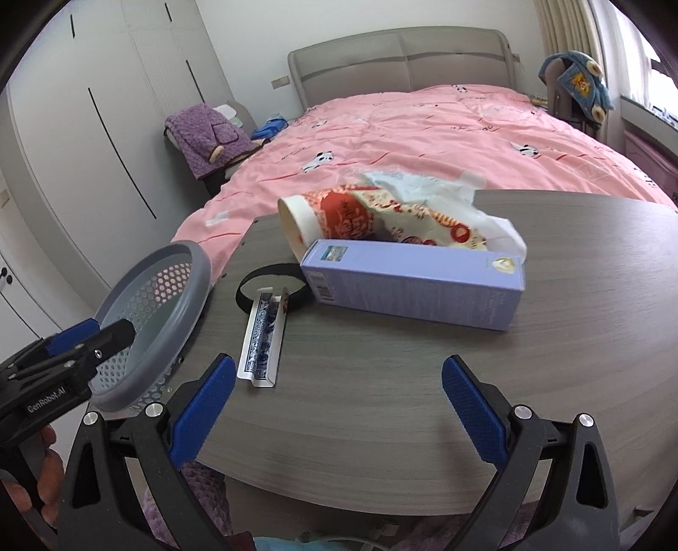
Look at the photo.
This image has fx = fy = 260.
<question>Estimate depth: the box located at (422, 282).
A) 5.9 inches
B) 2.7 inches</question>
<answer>A) 5.9 inches</answer>
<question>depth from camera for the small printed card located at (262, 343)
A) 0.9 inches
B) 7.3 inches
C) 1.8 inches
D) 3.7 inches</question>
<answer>B) 7.3 inches</answer>
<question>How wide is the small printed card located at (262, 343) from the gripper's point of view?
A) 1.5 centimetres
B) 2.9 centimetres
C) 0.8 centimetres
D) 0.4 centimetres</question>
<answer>B) 2.9 centimetres</answer>
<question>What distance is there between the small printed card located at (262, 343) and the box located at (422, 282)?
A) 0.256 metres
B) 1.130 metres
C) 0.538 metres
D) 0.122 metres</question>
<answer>D) 0.122 metres</answer>
